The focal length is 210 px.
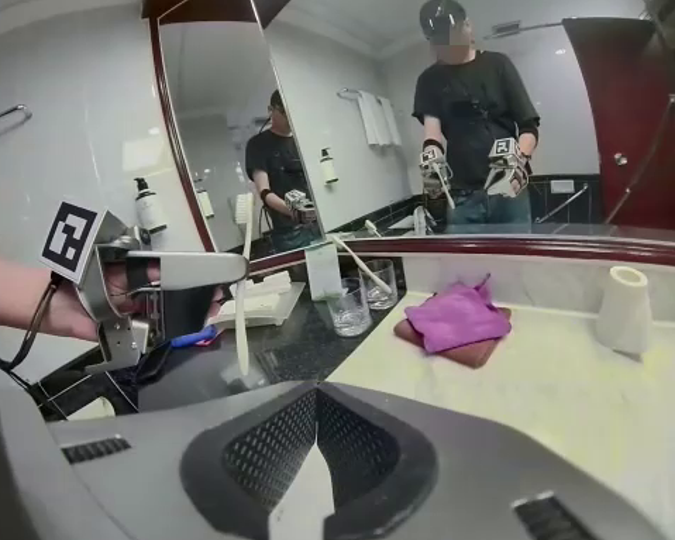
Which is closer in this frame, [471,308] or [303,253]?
[471,308]

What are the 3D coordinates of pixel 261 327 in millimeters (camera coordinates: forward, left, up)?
(506, 192, -147)

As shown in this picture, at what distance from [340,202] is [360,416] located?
1.111 m

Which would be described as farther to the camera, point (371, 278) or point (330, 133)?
point (330, 133)

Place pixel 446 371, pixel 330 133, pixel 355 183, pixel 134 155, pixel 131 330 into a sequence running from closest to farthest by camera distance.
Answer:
pixel 131 330
pixel 446 371
pixel 134 155
pixel 330 133
pixel 355 183

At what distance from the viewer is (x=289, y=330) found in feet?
1.545

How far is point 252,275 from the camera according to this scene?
64.8 cm

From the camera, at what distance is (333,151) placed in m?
1.040

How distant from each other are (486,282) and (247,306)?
0.549 m

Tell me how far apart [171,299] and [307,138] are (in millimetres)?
996

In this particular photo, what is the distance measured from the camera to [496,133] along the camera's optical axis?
2.240 ft

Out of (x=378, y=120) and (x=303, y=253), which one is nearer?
(x=303, y=253)

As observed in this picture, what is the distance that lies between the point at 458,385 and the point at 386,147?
1.599 meters

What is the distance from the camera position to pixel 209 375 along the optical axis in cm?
36.3

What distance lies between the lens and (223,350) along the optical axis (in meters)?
0.442

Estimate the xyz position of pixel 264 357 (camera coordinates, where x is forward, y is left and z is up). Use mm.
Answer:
(396, 147, -178)

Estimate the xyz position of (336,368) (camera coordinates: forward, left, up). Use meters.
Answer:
(0.331, 0.001, -0.163)

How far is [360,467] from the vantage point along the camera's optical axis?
65 mm

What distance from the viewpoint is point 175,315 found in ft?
0.574

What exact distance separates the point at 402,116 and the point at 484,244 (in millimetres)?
1685

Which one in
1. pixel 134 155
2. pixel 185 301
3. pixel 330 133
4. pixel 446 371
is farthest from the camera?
pixel 330 133

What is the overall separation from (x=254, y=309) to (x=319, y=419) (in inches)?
17.54

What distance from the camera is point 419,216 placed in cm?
137.0
